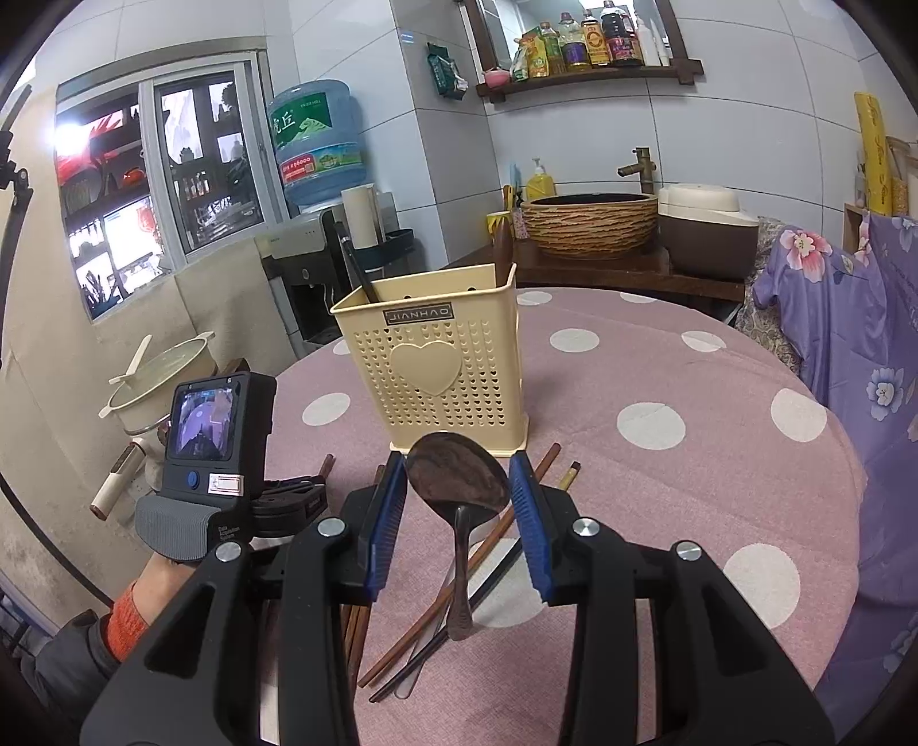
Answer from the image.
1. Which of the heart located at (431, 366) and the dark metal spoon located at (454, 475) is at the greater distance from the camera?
The heart.
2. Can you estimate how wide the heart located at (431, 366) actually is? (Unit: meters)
0.054m.
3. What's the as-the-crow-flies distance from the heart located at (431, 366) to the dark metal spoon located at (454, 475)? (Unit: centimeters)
15.5cm.
